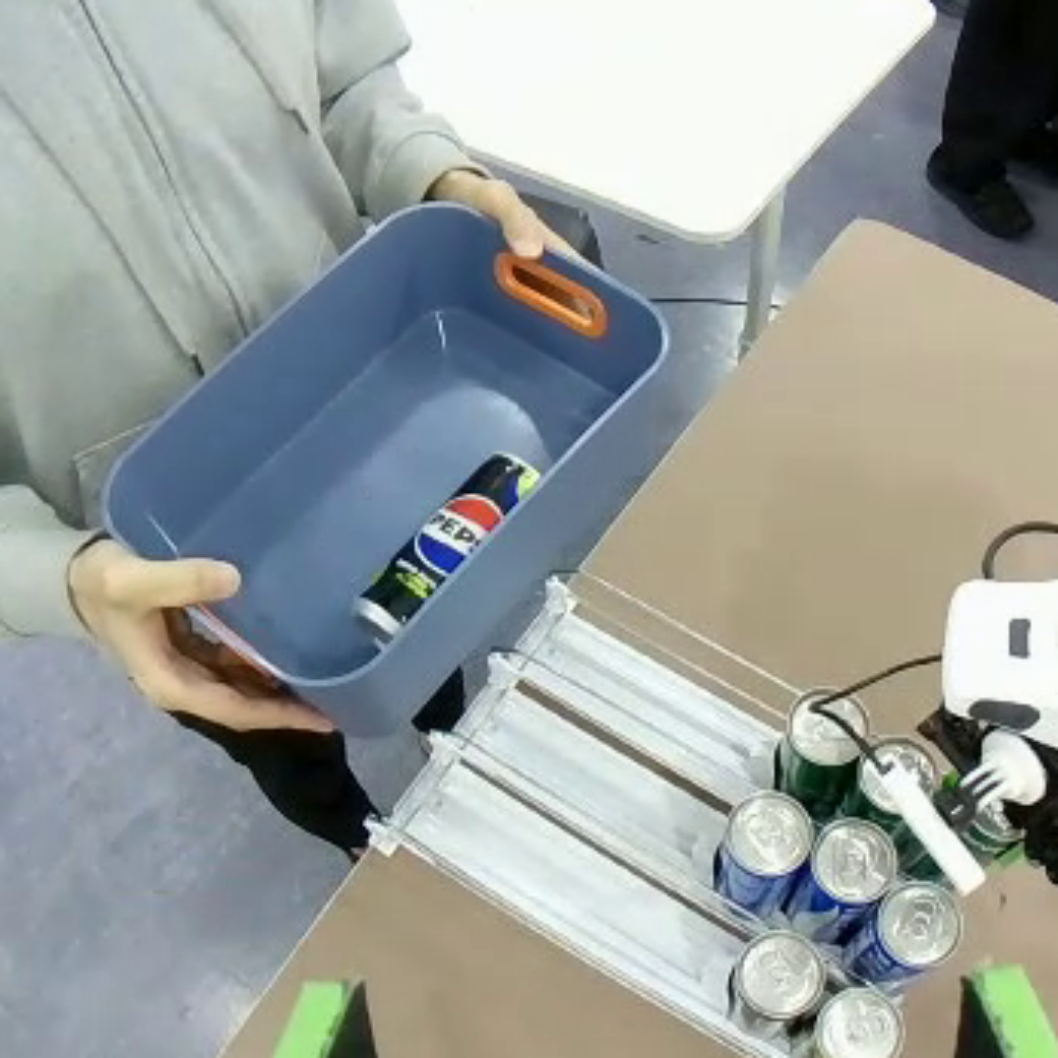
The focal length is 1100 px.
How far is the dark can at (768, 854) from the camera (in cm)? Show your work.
Physical span ≈ 4.6 cm
Opposite edges: (726, 833), (797, 868)
Span in the image = √((797 - 726)² + (868 - 833)²) = 79 px
Depth = focal length · physical span / span in the image = 1100 · 4.6 / 79 = 64.1 cm
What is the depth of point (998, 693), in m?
0.48
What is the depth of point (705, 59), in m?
1.18
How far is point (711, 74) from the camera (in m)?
1.16
